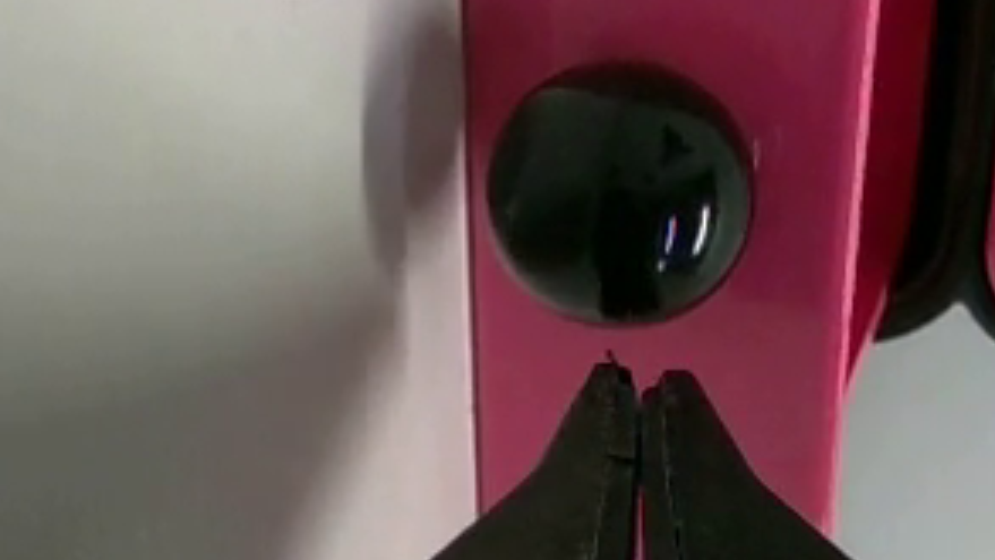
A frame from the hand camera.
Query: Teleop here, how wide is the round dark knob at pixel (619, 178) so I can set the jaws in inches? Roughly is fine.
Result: I'd estimate 1 inch.
